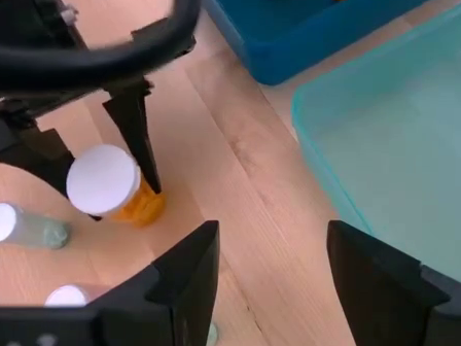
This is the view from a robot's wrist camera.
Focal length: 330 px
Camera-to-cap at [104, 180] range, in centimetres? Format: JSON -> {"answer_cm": 19.8}
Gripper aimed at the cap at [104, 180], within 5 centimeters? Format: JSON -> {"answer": false}
